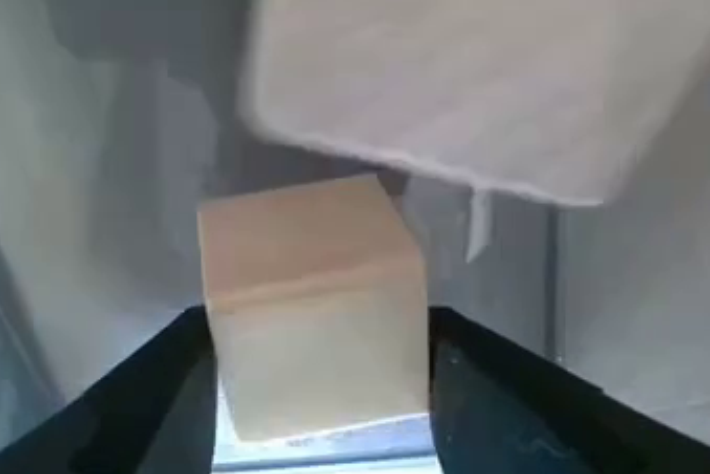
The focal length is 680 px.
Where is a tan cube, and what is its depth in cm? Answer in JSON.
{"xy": [306, 309], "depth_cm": 9.2}
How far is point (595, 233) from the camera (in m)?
0.128
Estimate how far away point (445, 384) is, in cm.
9.9
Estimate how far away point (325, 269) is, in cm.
9.4
